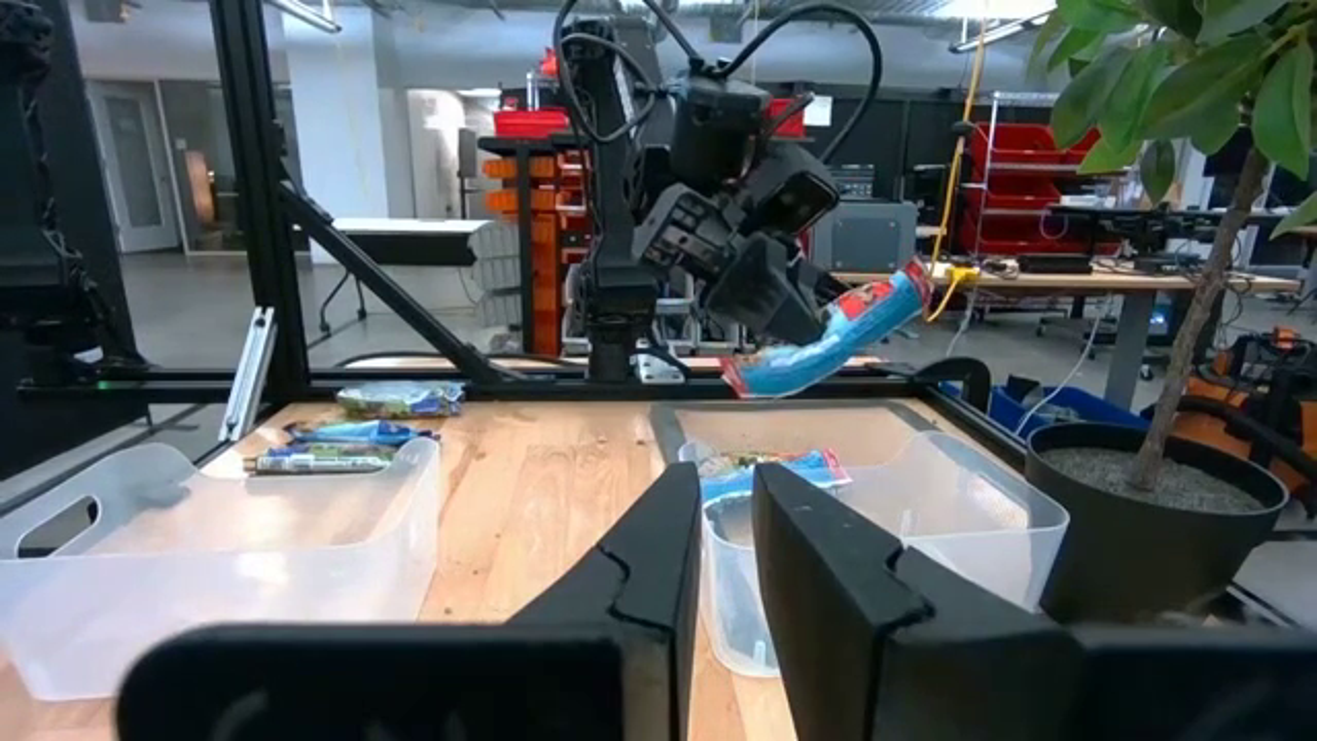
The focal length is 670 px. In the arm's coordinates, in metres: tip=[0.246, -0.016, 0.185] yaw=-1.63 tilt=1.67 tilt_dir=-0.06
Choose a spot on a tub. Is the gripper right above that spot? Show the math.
Tub: pixel (968, 495)
Going straight down, the gripper lands: below the image
Gap right in the image: about 0.192 m
Gap up in the image: about 0.302 m
Image right, in the arm's axes = (cos(yaw), sin(yaw)) = (cos(-1.63), sin(-1.63)) = (-0.059, -0.998)
Image up, in the arm's axes = (-sin(yaw), cos(yaw)) = (0.998, -0.059)
Move = gap right * image right + gap up * image up = 0.192 * (-0.059, -0.998) + 0.302 * (0.998, -0.059) = (0.290, -0.209) m
Goal = tip + move = (0.246, -0.016) + (0.290, -0.209) = (0.536, -0.225) m
Length of the move = sqrt(0.290^2 + (-0.209)^2) = 0.357 m
Lined up (within 0.02 m)? 0.357 >= 0.02, so no
